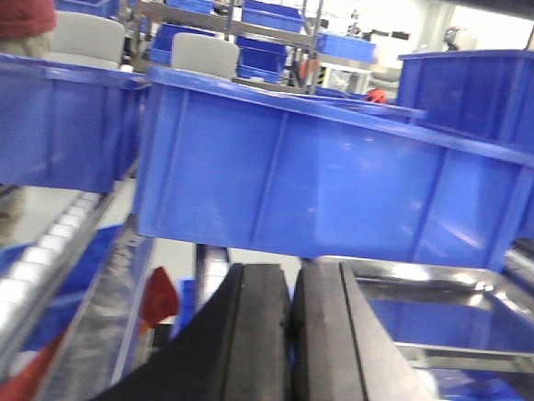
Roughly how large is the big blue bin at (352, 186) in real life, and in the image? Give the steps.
Physical size ≈ 45.6 cm
Edges: (142, 149), (521, 216)
Apparent size = sqrt((521 - 142)^2 + (216 - 149)^2) = 385 px
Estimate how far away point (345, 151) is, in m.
0.500
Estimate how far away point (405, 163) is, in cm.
52.2
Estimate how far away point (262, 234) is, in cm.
51.4
